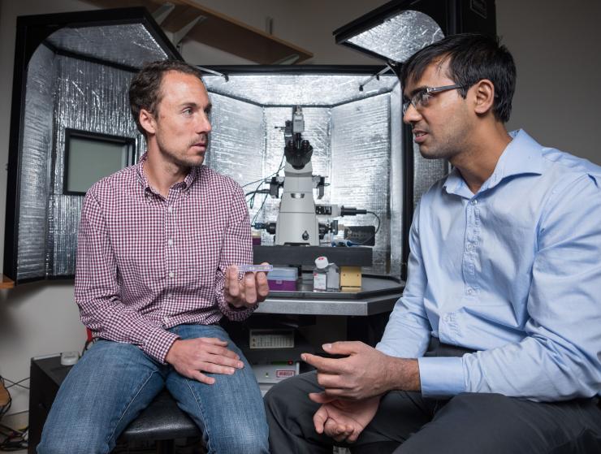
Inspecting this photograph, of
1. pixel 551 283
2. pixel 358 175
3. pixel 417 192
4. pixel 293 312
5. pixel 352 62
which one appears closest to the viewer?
pixel 551 283

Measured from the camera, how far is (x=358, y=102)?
206 centimetres

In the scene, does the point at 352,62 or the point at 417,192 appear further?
the point at 352,62

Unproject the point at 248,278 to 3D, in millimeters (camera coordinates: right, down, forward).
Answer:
(-118, 119, 997)

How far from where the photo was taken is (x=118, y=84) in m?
1.91

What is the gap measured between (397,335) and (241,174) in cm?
133

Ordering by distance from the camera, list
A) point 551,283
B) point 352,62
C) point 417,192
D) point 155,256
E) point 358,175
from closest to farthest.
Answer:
1. point 551,283
2. point 155,256
3. point 417,192
4. point 358,175
5. point 352,62

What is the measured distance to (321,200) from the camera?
2.18 metres

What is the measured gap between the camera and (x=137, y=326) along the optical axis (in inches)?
40.3

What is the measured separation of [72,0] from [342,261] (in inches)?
65.5

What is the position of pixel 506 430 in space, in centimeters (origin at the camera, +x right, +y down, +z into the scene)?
(31, 30, 65)

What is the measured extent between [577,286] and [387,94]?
144cm

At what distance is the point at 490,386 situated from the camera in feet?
2.38

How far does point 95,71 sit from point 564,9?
6.29 feet

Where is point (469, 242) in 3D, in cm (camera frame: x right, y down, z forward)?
(35, 3, 91)

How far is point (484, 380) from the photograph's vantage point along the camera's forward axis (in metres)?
0.73

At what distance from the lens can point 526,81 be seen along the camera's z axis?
1.80 meters

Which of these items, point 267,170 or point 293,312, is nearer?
point 293,312

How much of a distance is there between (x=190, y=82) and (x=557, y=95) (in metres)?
1.42

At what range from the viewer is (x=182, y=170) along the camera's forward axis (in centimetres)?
122

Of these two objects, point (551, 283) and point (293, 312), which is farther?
point (293, 312)

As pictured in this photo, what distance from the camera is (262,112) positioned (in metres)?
2.16

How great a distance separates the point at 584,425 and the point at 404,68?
81 centimetres
